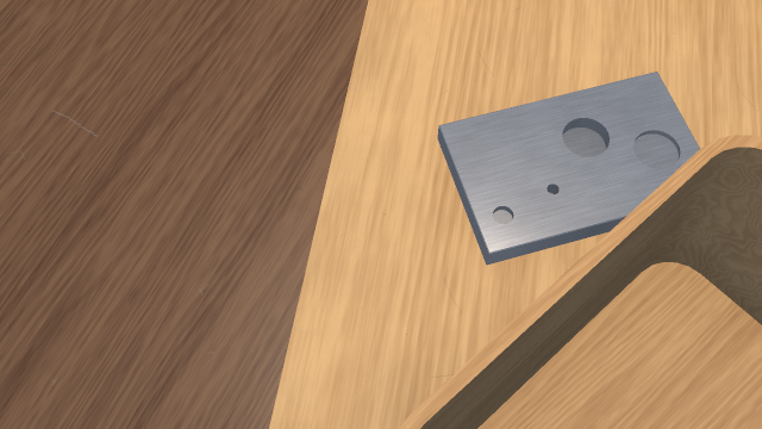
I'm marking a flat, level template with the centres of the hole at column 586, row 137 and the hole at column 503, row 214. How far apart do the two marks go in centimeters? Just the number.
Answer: 6.9
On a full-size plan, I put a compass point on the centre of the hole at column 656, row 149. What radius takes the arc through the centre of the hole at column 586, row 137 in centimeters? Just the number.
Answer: 3.9
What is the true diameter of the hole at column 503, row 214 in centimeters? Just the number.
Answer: 1.1
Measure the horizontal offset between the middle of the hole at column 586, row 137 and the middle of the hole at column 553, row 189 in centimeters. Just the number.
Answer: 3.9
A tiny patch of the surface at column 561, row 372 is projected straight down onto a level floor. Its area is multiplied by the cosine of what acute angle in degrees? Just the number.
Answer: 0
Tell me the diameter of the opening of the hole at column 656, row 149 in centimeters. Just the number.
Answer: 2.5
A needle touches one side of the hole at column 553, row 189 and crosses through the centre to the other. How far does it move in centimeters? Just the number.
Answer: 0.7
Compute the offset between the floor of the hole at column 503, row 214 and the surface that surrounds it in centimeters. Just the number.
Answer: 0.4
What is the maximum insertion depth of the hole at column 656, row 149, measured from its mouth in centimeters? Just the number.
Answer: 0.4
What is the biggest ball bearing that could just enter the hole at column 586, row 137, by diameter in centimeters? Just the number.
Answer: 2.6
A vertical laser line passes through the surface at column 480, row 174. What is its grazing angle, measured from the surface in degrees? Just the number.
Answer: 90
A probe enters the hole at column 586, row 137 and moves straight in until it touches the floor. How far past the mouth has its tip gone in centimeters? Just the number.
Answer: 0.9
